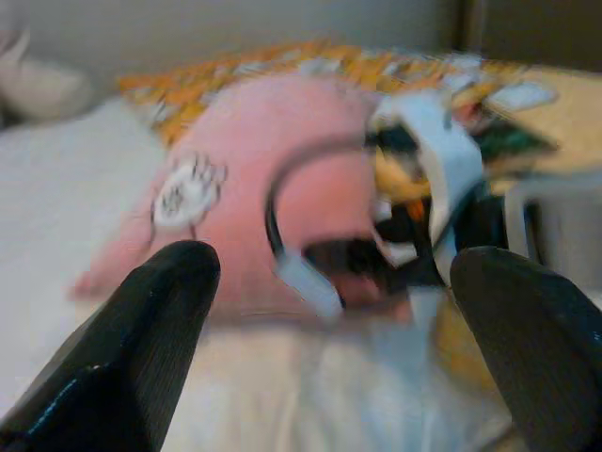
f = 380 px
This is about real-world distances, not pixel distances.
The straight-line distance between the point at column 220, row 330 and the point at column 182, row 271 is 28 cm.
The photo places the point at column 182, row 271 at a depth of 8 cm.
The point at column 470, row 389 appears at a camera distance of 31 cm.
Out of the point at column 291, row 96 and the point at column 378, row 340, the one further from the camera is the point at column 291, row 96.
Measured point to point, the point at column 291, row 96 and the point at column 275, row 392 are 31 cm apart.
